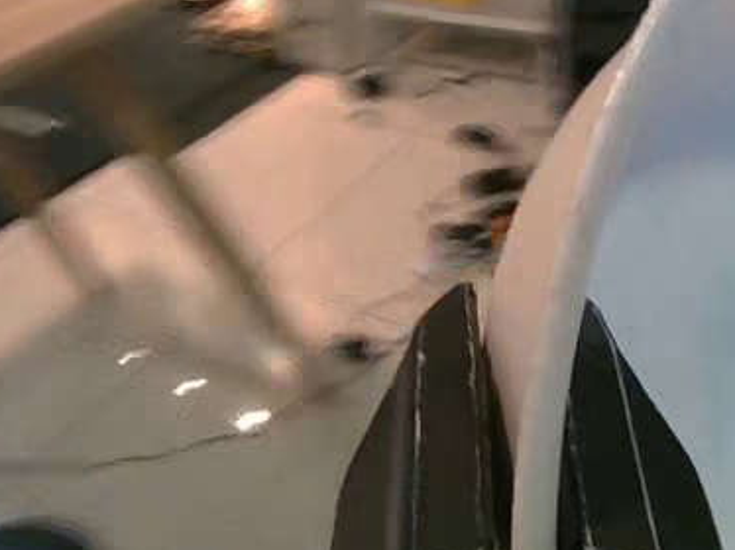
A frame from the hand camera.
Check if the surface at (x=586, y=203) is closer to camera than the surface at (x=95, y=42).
yes

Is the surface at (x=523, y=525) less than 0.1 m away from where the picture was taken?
yes

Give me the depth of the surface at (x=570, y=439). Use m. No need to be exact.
around 0.07 m

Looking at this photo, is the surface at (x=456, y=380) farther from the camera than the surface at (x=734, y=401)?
no

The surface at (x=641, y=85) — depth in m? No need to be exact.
around 0.06 m

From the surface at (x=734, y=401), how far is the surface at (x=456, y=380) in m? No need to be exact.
around 0.07 m

